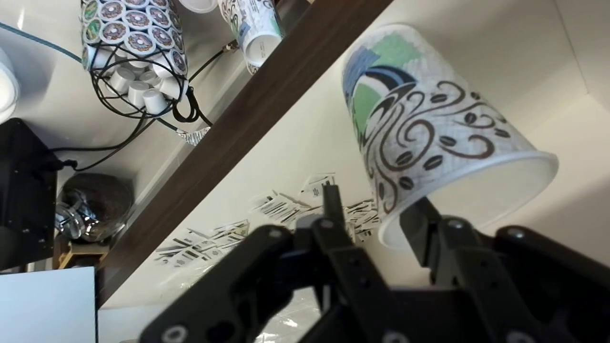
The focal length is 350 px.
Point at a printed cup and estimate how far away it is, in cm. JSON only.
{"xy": [443, 129], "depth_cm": 14.9}
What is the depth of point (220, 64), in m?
0.89
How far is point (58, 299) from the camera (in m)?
0.41
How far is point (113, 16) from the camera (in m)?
0.63
